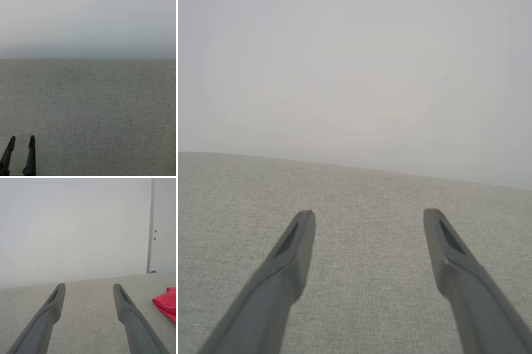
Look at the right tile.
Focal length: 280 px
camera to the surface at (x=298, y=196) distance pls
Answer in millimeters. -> 379 mm
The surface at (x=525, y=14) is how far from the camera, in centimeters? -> 51.7 cm
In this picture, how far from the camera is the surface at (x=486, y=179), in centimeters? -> 70.6 cm
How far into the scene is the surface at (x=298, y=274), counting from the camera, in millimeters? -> 84 mm
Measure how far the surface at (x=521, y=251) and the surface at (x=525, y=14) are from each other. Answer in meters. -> 0.486 m
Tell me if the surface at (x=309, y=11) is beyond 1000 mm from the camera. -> no
